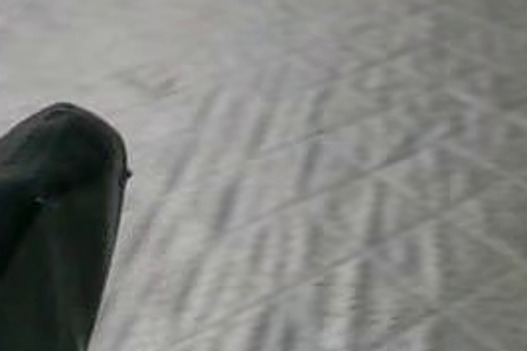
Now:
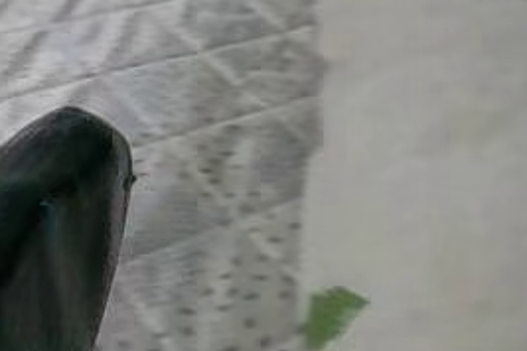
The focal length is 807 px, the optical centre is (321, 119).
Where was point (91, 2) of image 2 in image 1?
[392, 220]
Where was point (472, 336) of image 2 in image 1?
out of view
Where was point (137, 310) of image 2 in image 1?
out of view
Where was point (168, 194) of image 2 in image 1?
out of view
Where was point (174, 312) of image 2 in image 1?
out of view
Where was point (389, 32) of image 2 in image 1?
out of view
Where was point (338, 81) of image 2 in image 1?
out of view
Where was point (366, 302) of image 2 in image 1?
out of view
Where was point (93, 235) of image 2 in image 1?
on the gripper
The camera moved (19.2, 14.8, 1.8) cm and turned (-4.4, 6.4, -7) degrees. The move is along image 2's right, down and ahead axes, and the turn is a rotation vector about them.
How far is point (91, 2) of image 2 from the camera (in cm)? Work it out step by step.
In image 1: (392, 220)
Lens distortion: small
With the camera's turn undone = (392, 220) rotated by (4.4, -6.4, 7) degrees = (293, 160)
Shift in x = 293 − 91 = 202 px
Pixels from centre = 293 − 321 = -28 px
Depth = (focal length × move right − pixels from centre × move ahead) ÷ shift = (807 × 19.2 − (-28) × 1.8) ÷ 202 = (15494.4 − (-50.4)) ÷ 202 = 15544.8 ÷ 202 = 77.0 cm
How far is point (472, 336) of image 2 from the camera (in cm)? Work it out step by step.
In image 1: out of view, so can't triangulate
Depth by eye ≈ 33.1 cm
